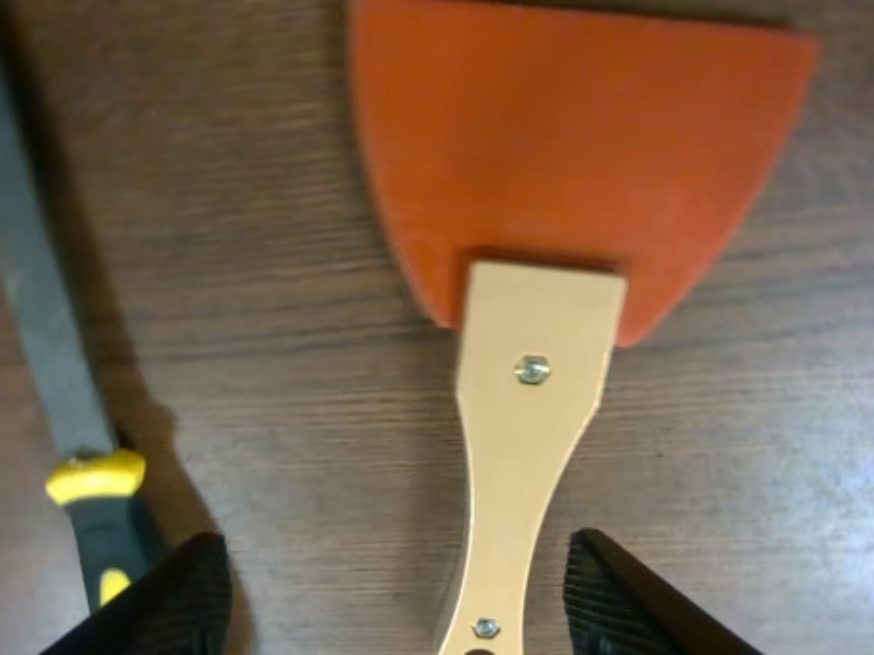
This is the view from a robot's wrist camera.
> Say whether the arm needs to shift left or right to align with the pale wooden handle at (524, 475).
Right
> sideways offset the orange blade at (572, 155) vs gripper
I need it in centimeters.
Right 3.9 centimeters
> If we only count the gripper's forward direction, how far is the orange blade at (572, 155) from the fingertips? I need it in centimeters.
7.1 centimeters
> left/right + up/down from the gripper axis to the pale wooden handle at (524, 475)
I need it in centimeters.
Right 3.1 centimeters; down 2.4 centimeters
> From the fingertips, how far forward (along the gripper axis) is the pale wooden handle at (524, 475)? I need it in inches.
2.1 inches
